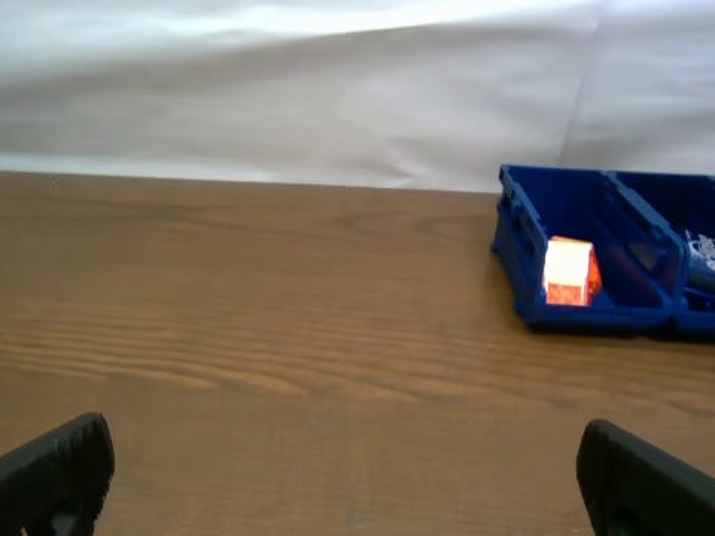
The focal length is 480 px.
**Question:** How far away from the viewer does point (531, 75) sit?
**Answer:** Approximately 0.531 metres

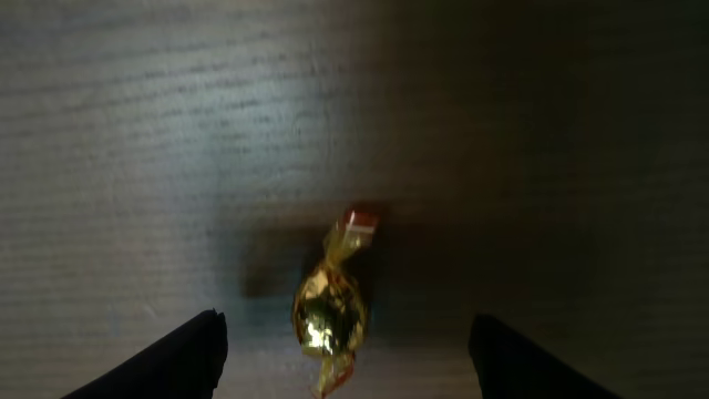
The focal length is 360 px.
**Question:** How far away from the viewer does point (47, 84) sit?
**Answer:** Approximately 0.091 metres

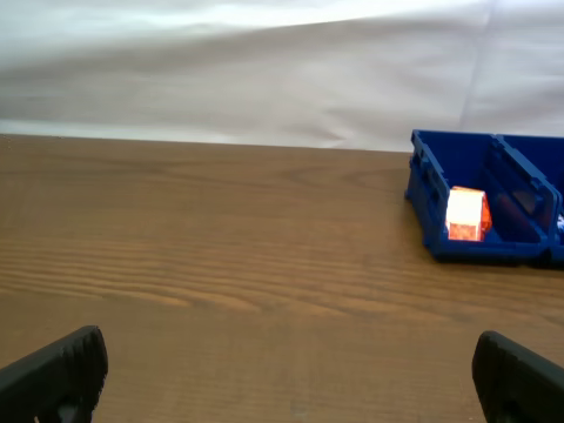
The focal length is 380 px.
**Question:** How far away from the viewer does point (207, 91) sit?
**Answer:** Approximately 0.585 metres

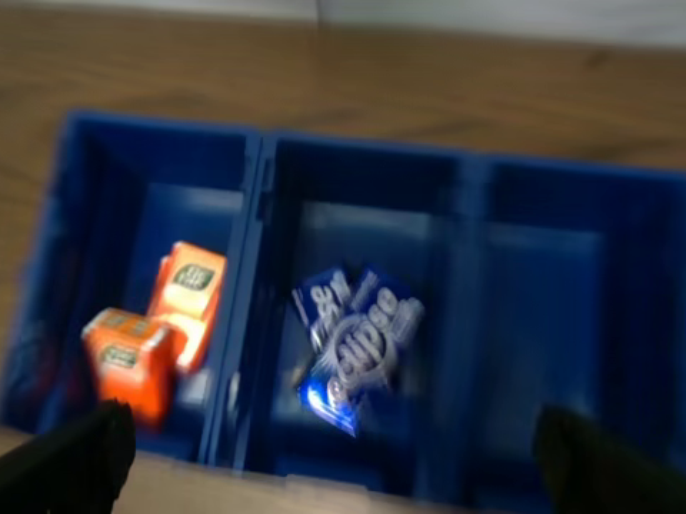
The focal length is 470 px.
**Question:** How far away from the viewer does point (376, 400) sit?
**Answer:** Approximately 0.264 metres

